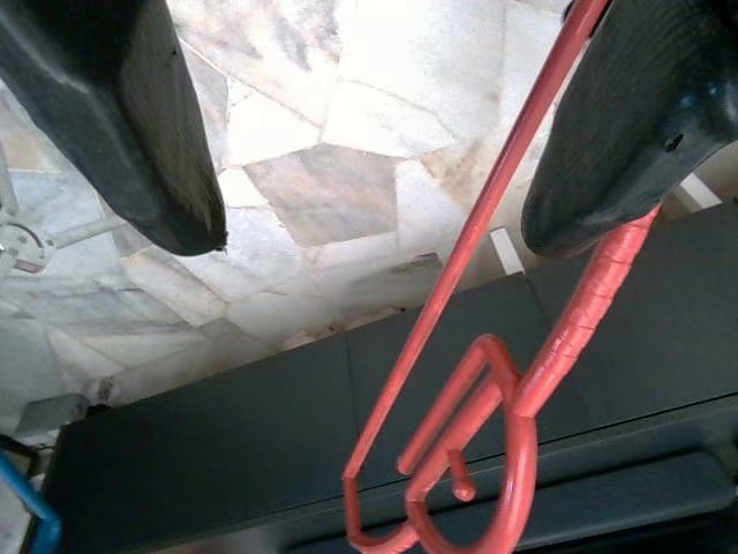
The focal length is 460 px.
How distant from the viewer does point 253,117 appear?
0.784 m

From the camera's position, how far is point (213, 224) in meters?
0.095

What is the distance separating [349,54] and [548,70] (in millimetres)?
662

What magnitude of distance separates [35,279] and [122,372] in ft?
1.217

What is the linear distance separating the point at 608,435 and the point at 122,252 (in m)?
0.944

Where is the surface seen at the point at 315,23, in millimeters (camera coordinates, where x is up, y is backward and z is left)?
(386, -688, 77)

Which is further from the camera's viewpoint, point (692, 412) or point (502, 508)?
point (692, 412)

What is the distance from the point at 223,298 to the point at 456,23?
750 mm

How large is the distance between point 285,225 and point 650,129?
923 mm

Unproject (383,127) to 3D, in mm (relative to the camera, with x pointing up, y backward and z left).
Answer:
(276, -826, -30)

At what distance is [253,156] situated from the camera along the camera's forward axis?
836 millimetres

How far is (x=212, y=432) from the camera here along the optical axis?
88.1cm

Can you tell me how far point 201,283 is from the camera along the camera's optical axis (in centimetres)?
104.5

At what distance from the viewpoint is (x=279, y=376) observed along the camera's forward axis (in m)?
0.898

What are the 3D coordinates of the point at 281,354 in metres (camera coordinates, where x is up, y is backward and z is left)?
(-0.147, -0.925, 0.171)

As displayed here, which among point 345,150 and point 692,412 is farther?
point 345,150

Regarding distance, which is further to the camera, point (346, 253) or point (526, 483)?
point (346, 253)

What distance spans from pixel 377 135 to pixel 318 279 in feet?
1.246

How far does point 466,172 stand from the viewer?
0.909 meters

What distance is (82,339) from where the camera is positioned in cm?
113.6

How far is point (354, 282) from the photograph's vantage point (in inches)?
43.31

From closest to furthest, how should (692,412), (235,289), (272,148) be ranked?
(692,412), (272,148), (235,289)

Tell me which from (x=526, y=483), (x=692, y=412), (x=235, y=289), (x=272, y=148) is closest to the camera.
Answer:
(x=526, y=483)
